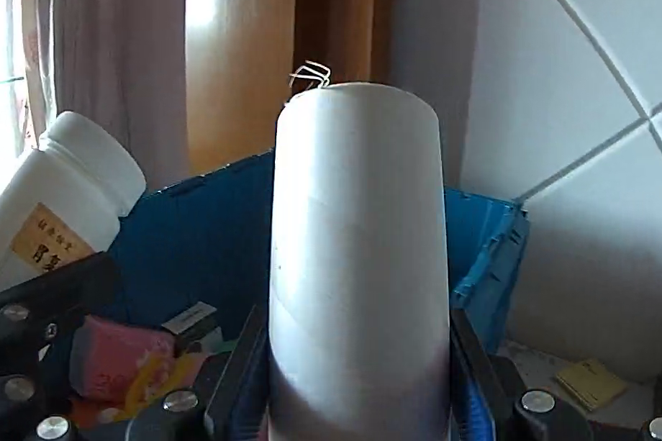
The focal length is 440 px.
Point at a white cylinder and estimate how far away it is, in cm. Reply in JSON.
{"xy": [357, 414], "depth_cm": 8.8}
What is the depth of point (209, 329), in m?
0.563
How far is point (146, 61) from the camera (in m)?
1.236
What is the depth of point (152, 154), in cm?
134.1
